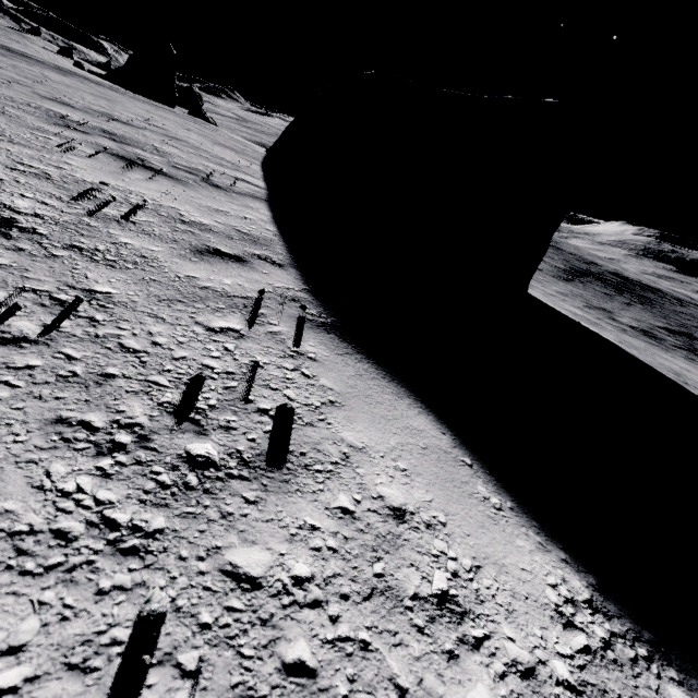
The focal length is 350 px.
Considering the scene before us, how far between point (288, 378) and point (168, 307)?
2.39 feet

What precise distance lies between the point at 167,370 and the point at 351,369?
34.7 inches

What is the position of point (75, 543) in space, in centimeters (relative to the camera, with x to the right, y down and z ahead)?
(-57, 41, 73)

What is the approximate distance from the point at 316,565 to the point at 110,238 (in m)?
2.24

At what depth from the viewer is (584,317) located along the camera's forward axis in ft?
84.0

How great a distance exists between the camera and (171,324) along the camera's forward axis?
1593mm

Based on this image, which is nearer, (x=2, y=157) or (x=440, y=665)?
(x=440, y=665)

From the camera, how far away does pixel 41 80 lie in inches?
326

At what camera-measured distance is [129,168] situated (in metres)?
3.96

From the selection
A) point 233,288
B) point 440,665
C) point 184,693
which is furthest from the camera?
point 233,288

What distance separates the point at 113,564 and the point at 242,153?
39.5 feet

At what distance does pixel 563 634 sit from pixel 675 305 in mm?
69079

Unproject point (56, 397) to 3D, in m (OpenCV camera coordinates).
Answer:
(-0.86, 0.14, 1.02)

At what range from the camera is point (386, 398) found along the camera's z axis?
1712mm

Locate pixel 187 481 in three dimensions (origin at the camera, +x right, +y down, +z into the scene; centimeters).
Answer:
(-44, 36, 94)

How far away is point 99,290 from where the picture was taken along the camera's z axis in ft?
5.32

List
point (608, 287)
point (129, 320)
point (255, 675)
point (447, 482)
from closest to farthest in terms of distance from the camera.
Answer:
point (255, 675), point (447, 482), point (129, 320), point (608, 287)

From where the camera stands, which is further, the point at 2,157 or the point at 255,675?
the point at 2,157

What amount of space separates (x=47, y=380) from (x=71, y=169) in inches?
120

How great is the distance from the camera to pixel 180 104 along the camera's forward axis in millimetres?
67625

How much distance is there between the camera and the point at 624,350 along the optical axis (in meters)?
10.4

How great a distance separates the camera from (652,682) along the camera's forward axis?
92 centimetres
